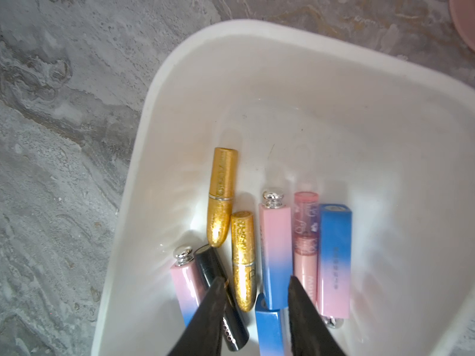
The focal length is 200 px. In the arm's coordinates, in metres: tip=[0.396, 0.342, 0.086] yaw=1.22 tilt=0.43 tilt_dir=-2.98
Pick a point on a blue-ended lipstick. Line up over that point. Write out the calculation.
Blue-ended lipstick: at (269, 326)
Where the gripper would land: (273, 248)
Offset right in the image ≈ -0.002 m
Offset up in the image ≈ -0.058 m
Image right, in the arm's axes = (cos(yaw), sin(yaw)) = (cos(1.22), sin(1.22)) = (0.344, 0.939)
Image up, in the arm's axes = (-sin(yaw), cos(yaw)) = (-0.939, 0.344)
Move = offset right × image right + offset up × image up = -0.002 × (0.344, 0.939) + (-0.058) × (-0.939, 0.344) = (0.054, -0.022) m
Target = tip + move = (0.396, 0.342) + (0.054, -0.022) = (0.450, 0.320) m
Distance to move = √(0.054² + (-0.022)²) = 0.058 m
Lined up before moving (within 0.02 m)? 0.058 ≥ 0.02, so no
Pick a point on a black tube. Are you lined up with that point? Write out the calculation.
Black tube: at (234, 323)
Where the gripper would land: (273, 248)
Offset right in the image ≈ -0.028 m
Offset up in the image ≈ -0.057 m
Image right, in the arm's axes = (cos(yaw), sin(yaw)) = (cos(1.22), sin(1.22)) = (0.344, 0.939)
Image up, in the arm's axes = (-sin(yaw), cos(yaw)) = (-0.939, 0.344)
Move = offset right × image right + offset up × image up = -0.028 × (0.344, 0.939) + (-0.057) × (-0.939, 0.344) = (0.044, -0.046) m
Target = tip + move = (0.396, 0.342) + (0.044, -0.046) = (0.440, 0.296) m
Distance to move = √(0.044² + (-0.046)²) = 0.064 m
Lined up (within 0.02 m)? 0.064 ≥ 0.02, so no
